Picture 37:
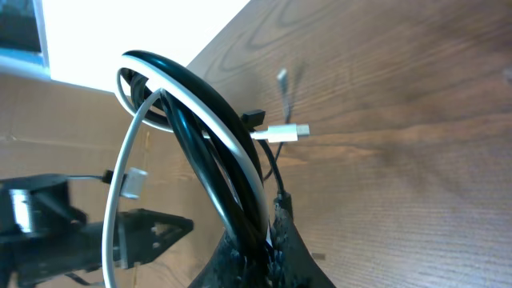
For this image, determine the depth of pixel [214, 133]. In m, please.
approx. 0.079 m

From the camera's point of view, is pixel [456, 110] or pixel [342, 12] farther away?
pixel [342, 12]

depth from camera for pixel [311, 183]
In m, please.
approx. 0.333 m

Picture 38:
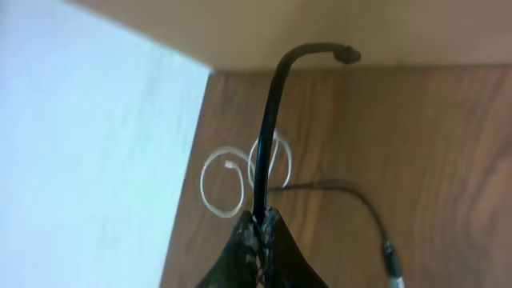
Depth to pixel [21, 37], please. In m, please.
approx. 0.378 m

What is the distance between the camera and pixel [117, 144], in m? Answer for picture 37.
approx. 1.000 m

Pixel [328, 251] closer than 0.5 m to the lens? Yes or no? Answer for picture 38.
yes

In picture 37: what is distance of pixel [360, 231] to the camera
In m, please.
approx. 0.271 m

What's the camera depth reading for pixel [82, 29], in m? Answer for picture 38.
approx. 0.424 m

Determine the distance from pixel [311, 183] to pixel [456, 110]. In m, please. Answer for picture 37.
approx. 0.171 m

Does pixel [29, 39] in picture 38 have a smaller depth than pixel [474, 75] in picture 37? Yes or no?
no

